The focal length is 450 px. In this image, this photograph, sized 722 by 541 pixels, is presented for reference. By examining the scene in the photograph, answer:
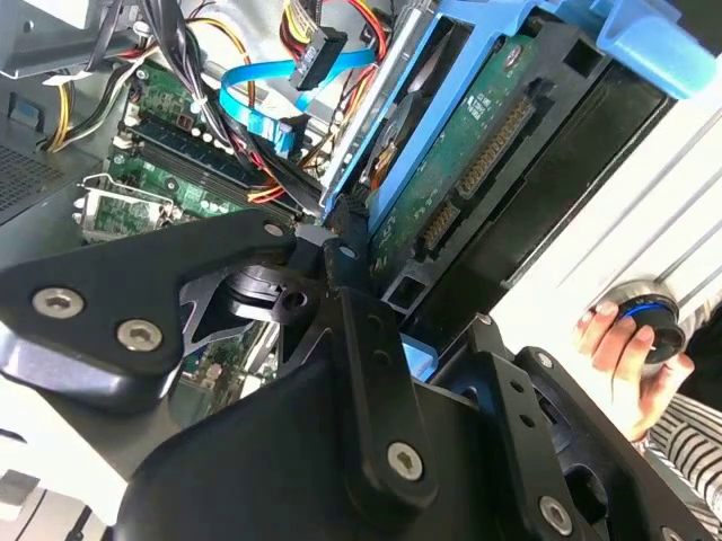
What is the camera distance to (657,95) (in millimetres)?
94

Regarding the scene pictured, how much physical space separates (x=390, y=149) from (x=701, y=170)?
336mm

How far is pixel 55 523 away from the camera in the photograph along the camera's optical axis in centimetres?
125.2

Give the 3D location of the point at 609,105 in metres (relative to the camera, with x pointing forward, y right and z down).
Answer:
(0.096, 0.054, -0.035)

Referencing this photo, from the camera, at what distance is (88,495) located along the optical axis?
62 millimetres

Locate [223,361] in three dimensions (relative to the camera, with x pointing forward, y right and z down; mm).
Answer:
(450, -136, 93)

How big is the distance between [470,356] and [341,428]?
4.7 cm

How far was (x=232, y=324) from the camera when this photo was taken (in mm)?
104

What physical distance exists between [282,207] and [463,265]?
0.850 ft

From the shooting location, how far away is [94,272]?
0.072 metres

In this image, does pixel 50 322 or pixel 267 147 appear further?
pixel 267 147

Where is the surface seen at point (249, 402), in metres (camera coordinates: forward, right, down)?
(0.068, -0.017, 0.021)

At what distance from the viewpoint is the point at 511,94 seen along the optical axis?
0.333ft

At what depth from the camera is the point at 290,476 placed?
60 mm

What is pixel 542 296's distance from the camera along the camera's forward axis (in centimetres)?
43.3

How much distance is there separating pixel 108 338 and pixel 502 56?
0.355ft

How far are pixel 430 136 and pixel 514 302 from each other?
0.341 m

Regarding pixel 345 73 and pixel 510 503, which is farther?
pixel 345 73

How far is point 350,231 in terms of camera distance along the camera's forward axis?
0.141m

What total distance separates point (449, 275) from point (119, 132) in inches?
12.25

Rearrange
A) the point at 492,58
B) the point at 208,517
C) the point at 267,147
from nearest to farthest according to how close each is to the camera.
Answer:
the point at 208,517 → the point at 492,58 → the point at 267,147

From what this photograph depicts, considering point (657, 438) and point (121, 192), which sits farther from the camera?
point (657, 438)

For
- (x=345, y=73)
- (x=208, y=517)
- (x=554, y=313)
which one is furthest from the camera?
(x=554, y=313)
